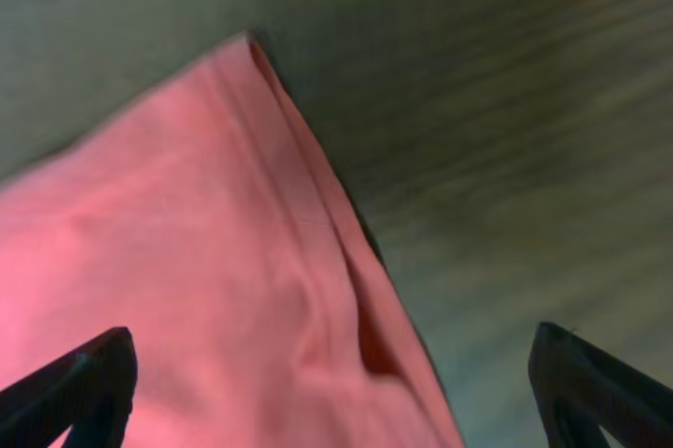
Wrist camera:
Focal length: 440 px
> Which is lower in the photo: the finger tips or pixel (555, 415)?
pixel (555, 415)
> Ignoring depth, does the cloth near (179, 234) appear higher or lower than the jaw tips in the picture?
higher
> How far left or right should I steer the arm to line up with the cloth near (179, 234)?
left 5.3 cm
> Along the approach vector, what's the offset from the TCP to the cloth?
6.5 cm
